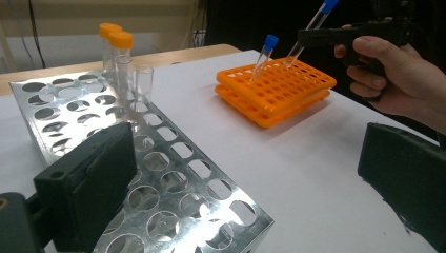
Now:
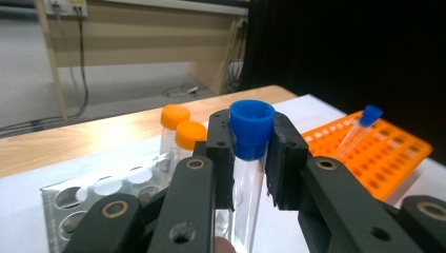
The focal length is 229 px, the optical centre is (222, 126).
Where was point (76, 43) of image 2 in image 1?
[25, 11]
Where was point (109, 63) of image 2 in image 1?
[66, 34]
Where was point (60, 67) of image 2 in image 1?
[9, 38]
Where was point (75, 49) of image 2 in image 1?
[24, 16]
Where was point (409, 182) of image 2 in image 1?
[318, 107]
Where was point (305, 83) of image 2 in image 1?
hidden
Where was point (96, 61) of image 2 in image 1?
[50, 31]
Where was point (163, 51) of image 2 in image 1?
[123, 20]
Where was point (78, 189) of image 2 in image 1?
[40, 83]
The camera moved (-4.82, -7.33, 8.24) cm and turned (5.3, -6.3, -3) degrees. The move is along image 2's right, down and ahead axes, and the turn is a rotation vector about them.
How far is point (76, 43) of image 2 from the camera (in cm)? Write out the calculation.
Match in image 1: (25, 11)
Lens distortion: small
Without the rotation = (25, 11) rotated by (-5.3, 6.3, 3) degrees = (77, 36)
Disparity in y = 36 - 43 = -7 px, too small to triangulate
Depth by eye ≈ 119.8 cm
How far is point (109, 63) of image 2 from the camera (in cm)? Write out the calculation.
Match in image 1: (66, 34)
Lens distortion: small
Without the rotation = (66, 34) rotated by (-5.3, 6.3, 3) degrees = (109, 56)
Disparity in y = 56 - 63 = -7 px, too small to triangulate
Depth by eye ≈ 136.1 cm
